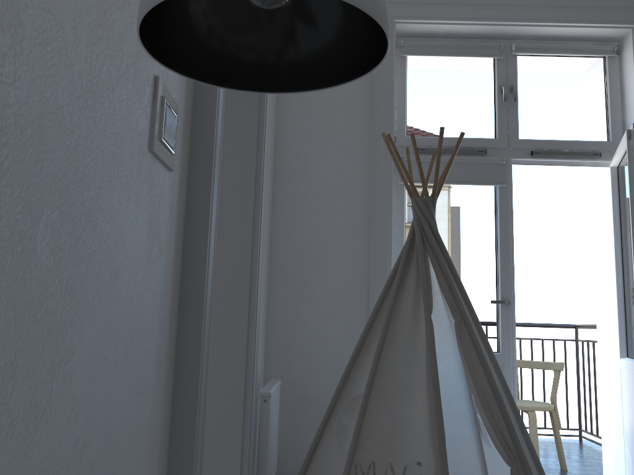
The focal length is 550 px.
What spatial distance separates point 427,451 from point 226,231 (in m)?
1.00

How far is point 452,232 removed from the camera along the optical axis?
2920 mm

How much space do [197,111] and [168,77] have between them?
0.17 m

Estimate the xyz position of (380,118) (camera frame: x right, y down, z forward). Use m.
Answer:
(0.33, -0.64, 2.84)

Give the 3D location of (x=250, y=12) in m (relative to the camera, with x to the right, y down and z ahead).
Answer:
(-0.06, -0.22, 0.52)

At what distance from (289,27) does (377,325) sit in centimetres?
167

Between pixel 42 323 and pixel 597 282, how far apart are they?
3283 millimetres

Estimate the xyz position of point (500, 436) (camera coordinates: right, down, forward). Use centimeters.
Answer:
(59, 63, 177)

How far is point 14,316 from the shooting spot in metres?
0.51

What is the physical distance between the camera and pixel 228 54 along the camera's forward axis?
20.9 inches

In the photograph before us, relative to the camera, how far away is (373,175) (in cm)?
280

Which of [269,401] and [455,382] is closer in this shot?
[269,401]

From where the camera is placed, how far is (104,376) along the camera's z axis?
73 centimetres

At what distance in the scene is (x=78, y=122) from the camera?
0.63 metres

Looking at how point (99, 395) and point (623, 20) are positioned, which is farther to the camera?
point (623, 20)

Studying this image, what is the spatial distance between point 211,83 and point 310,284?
7.42ft

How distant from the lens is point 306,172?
2844mm

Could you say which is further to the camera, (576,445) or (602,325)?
(576,445)

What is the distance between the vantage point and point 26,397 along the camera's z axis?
0.54 m

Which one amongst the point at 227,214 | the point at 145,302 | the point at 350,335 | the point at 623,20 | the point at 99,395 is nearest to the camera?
the point at 99,395

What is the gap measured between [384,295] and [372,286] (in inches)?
23.9

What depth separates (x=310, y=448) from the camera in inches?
79.2

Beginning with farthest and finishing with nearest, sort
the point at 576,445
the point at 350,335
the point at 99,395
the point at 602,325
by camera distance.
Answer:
the point at 576,445
the point at 602,325
the point at 350,335
the point at 99,395
